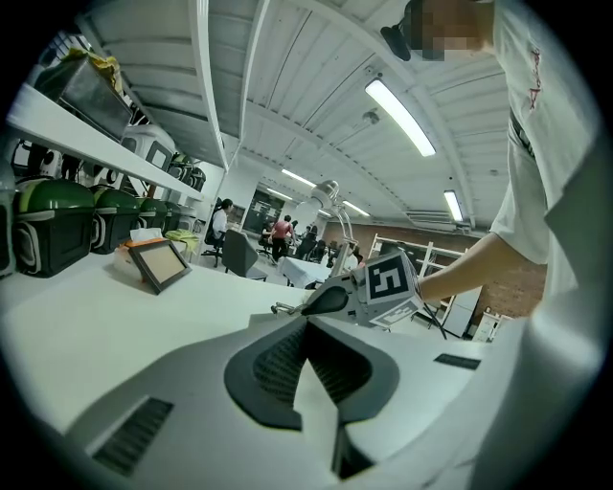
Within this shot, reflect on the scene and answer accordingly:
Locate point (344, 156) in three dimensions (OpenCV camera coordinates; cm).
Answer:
(79.7, -176.2, 266.2)

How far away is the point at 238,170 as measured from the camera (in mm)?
4218

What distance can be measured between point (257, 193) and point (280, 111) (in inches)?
118.89

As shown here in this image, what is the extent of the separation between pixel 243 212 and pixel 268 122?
310.3cm

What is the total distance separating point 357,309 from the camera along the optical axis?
19.9 cm

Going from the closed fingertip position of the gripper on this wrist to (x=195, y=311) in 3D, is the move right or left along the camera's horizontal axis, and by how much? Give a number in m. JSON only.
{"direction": "left", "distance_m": 0.219}

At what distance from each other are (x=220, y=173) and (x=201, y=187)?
11.899ft

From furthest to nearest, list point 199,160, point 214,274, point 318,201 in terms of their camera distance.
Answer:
point 199,160 > point 214,274 > point 318,201

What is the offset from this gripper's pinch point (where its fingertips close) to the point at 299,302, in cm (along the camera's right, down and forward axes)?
(-2.8, 14.2, 33.3)

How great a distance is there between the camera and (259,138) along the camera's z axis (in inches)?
115.06

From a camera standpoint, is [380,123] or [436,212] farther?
[436,212]

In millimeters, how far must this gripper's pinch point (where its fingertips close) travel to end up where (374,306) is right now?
99

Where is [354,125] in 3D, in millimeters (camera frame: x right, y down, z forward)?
(775, -1830, 1844)

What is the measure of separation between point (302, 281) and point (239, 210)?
4.13 metres

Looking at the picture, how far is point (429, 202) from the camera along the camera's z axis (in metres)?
2.95

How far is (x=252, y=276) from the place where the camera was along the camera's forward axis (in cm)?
138.2

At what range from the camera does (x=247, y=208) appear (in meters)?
4.59

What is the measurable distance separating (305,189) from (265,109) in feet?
9.38

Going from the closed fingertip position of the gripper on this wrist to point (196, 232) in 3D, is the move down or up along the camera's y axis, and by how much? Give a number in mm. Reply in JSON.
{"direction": "up", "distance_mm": 166}

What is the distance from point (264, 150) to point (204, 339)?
4320mm

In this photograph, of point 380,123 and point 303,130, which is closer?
point 380,123

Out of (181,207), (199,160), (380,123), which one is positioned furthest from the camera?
(380,123)

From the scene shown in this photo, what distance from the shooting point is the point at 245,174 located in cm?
434.4

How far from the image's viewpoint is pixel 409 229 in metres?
4.05

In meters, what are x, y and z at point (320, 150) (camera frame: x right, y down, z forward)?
(0.291, -1.786, 2.537)

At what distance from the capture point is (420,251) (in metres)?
3.57

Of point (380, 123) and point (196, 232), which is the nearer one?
point (196, 232)
